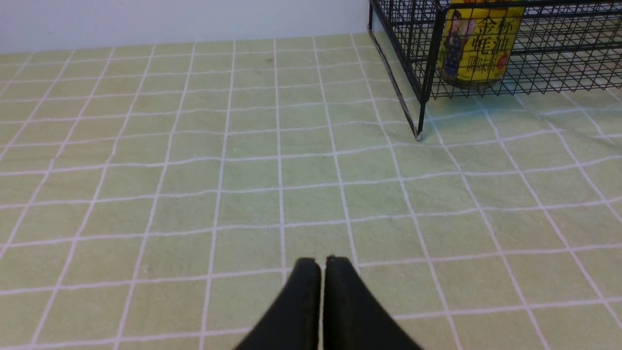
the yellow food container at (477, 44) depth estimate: 38.7 centimetres.
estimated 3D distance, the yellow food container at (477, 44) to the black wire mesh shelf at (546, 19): 23.0 centimetres.
